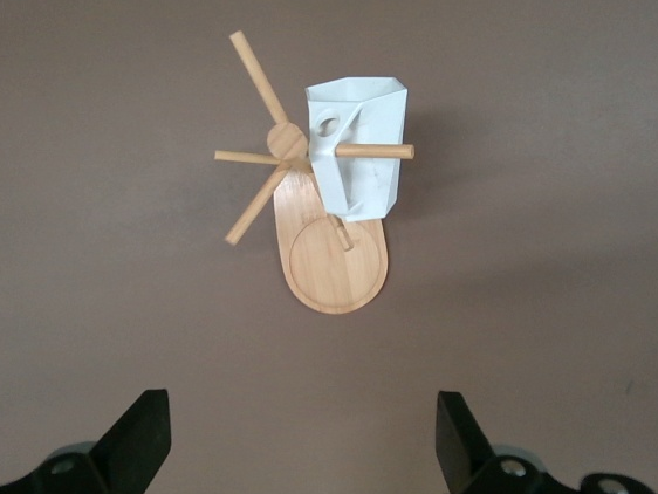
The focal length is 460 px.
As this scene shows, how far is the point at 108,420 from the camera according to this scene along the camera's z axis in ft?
2.112

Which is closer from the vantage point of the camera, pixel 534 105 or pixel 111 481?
pixel 111 481

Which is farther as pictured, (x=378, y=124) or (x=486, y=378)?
(x=486, y=378)

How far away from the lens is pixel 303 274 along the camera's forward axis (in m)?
0.600

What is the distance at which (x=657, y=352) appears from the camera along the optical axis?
0.591 meters

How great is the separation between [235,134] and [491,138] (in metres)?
0.330

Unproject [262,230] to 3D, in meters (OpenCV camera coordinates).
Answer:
(-0.088, -0.023, 0.605)

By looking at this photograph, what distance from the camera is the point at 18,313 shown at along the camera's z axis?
0.635 meters

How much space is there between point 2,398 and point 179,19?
0.586 meters

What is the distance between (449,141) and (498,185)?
0.086 m

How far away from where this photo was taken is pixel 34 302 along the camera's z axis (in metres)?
0.633

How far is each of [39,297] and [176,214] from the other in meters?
0.232

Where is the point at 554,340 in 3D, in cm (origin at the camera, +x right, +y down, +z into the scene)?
(29.9, 12.4, 59.7)

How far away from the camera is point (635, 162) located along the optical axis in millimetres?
570

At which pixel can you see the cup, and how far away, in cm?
(372, 114), 31.8 cm

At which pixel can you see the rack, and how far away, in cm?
(336, 269), 59.7 cm

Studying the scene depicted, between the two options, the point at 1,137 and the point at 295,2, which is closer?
the point at 295,2

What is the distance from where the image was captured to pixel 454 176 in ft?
1.918

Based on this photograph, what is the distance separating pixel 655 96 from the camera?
56.1cm
